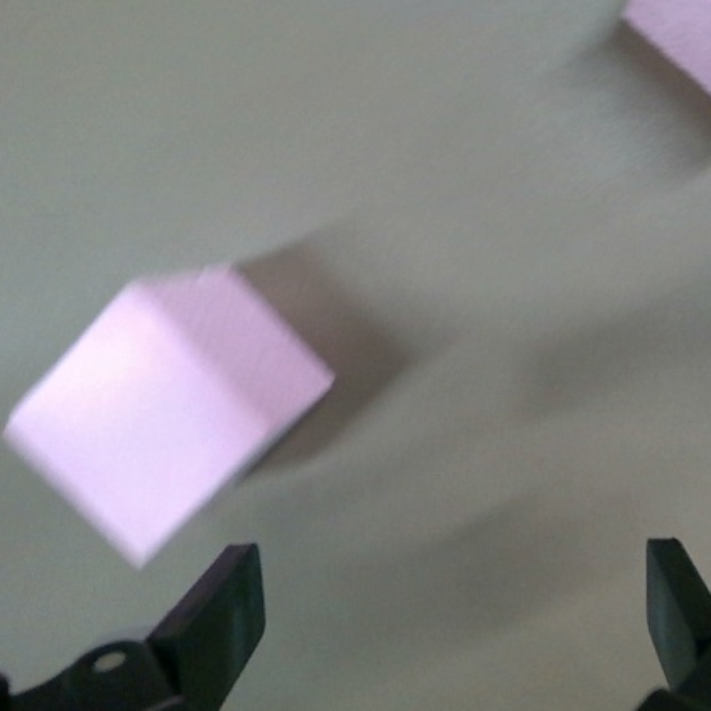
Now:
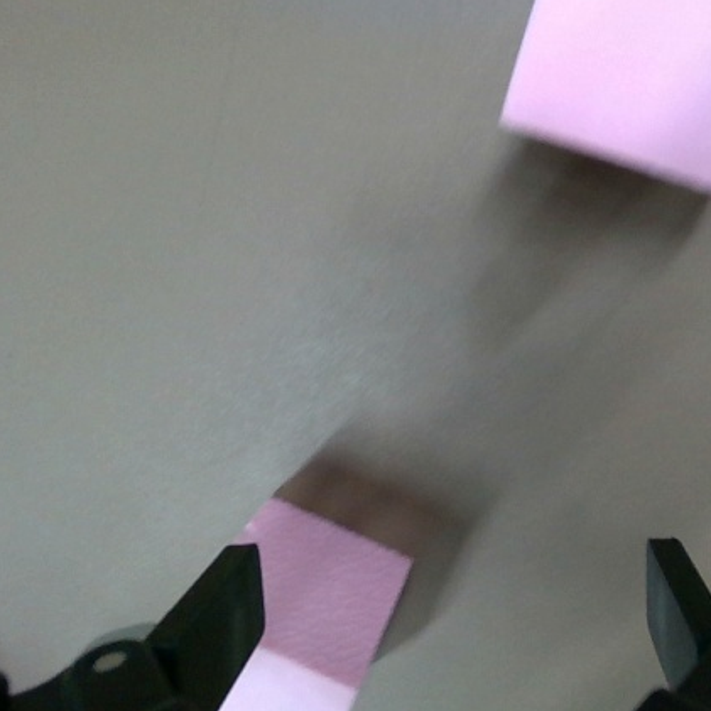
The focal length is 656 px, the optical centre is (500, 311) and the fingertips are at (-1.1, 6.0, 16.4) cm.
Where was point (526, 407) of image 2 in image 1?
[511, 263]
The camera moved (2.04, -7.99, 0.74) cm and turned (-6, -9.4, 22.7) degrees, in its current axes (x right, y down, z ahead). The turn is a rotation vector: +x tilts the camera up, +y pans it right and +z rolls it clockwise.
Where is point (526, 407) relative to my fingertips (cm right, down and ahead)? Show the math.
In image 1: (511, 263)
Lens distortion: small
With the camera's turn undone = (511, 263) rotated by (6, 9.4, -22.7) degrees = (584, 172)
Disparity in y = 172 - 407 = -235 px
Pixels from centre = 172 - 311 = -139 px
Depth = (focal length * move down - pixels from centre * move ahead) / disparity = (656 * (-7.99) - (-139) * 0.74) / (-235) = (-5241.44 - (-102.86)) / (-235) = -5138.58 / (-235) = 21.9 cm
Right of the camera = (x - centre x) * depth / focal length = (526 - 500) * 21.9 / 656 = 0.9 cm
Down from the camera = (y - centre y) * depth / focal length = (407 - 311) * 21.9 / 656 = 3.2 cm
From the fingertips = (right, down, depth) - fingertips = (0.9, 3.2, 21.9) - (-1.1, 6.0, 16.4) = (2.0, -2.8, 5.5) cm
Between the fingers? no
